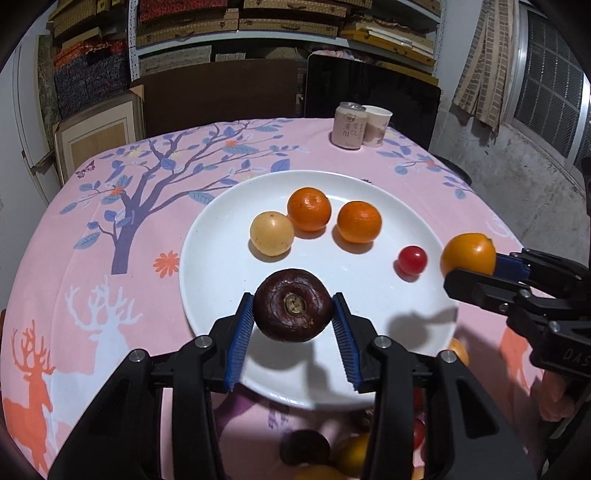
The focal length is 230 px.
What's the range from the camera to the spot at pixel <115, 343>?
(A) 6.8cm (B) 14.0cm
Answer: B
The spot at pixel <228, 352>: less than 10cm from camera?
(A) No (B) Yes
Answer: B
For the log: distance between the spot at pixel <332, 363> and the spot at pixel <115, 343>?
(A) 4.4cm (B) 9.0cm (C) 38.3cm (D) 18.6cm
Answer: D
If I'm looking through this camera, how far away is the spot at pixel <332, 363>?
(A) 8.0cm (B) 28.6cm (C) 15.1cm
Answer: C
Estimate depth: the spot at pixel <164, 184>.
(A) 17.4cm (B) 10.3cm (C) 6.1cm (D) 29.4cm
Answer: D
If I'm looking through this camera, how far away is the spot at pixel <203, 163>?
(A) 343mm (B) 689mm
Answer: A
